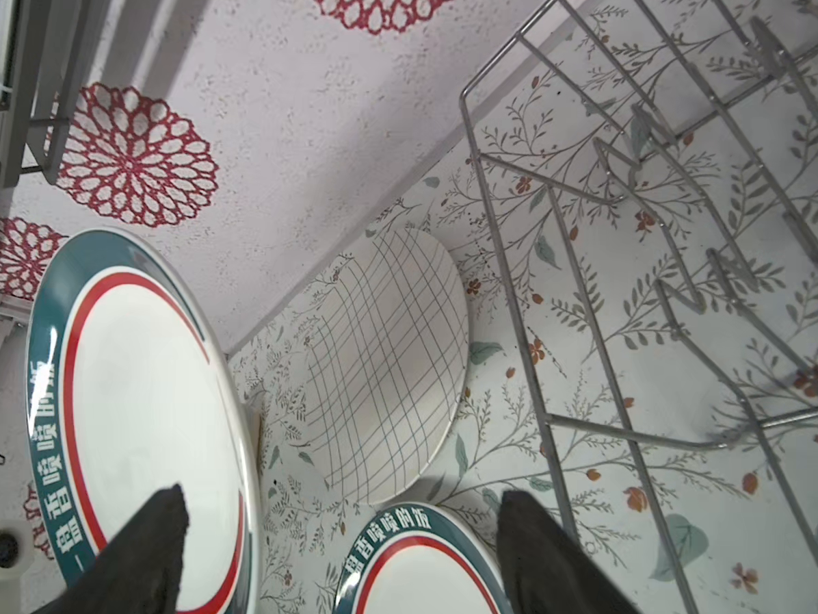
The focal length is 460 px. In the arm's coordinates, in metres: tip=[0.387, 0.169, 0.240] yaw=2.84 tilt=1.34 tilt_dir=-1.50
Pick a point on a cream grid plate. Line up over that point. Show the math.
Cream grid plate: pixel (386, 353)
Going straight down, the gripper lands at: (815, 591)
Gap right in the image ≈ -0.247 m
Gap up in the image ≈ 0.203 m
Image right, in the arm's axes = (cos(yaw), sin(yaw)) = (cos(2.84), sin(2.84)) = (-0.955, 0.297)
Image up, in the arm's axes = (-sin(yaw), cos(yaw)) = (-0.297, -0.955)
Move = gap right * image right + gap up * image up = -0.247 * (-0.955, 0.297) + 0.203 * (-0.297, -0.955) = (0.176, -0.267) m
Target = tip + move = (0.387, 0.169) + (0.176, -0.267) = (0.563, -0.098) m
Distance to move = sqrt(0.176^2 + (-0.267)^2) = 0.320 m
Lined up before the move (within 0.02 m)? 0.320 >= 0.02, so no
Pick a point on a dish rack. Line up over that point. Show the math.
Dish rack: pixel (687, 213)
Going straight down, the gripper lands at: (815, 591)
Gap right in the image ≈ 0.029 m (measured parallel to the ground, though from here the point appears left of the landing spot)
Gap up in the image ≈ 0.181 m
Image right, in the arm's axes = (cos(yaw), sin(yaw)) = (cos(2.84), sin(2.84)) = (-0.955, 0.297)
Image up, in the arm's axes = (-sin(yaw), cos(yaw)) = (-0.297, -0.955)
Move = gap right * image right + gap up * image up = 0.029 * (-0.955, 0.297) + 0.181 * (-0.297, -0.955) = (-0.081, -0.164) m
Target = tip + move = (0.387, 0.169) + (-0.081, -0.164) = (0.306, 0.005) m
Distance to move = sqrt((-0.081)^2 + (-0.164)^2) = 0.183 m
Lined up before the move (within 0.02 m)? 0.183 >= 0.02, so no
